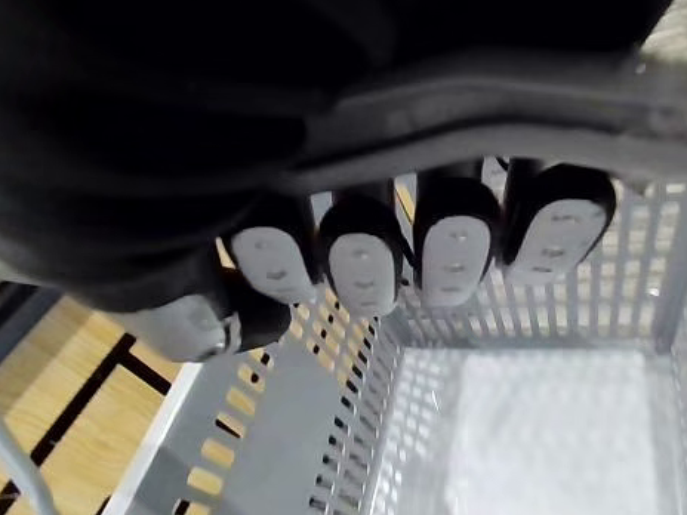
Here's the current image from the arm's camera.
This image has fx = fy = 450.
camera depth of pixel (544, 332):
0.330 metres
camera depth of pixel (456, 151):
0.067 metres
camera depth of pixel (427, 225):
0.086 metres
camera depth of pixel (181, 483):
0.182 metres
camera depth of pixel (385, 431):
0.343 metres
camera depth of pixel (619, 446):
0.276 metres
